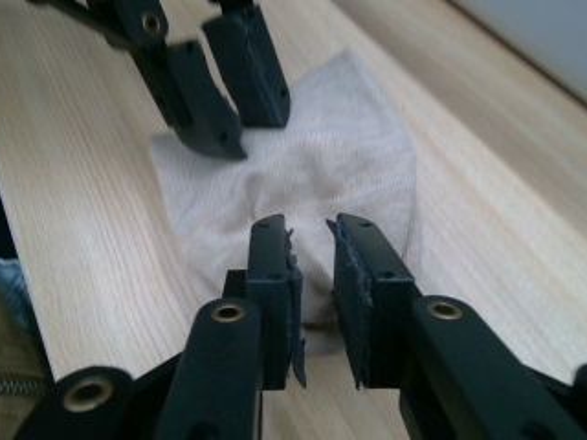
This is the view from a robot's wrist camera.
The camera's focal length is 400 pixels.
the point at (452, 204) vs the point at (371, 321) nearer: point at (371, 321)
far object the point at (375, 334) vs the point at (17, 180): point at (17, 180)
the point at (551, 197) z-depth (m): 0.15
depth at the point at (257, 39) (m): 0.13
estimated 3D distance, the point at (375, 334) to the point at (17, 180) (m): 0.16
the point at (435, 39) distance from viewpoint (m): 0.19
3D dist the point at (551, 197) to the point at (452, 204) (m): 0.04
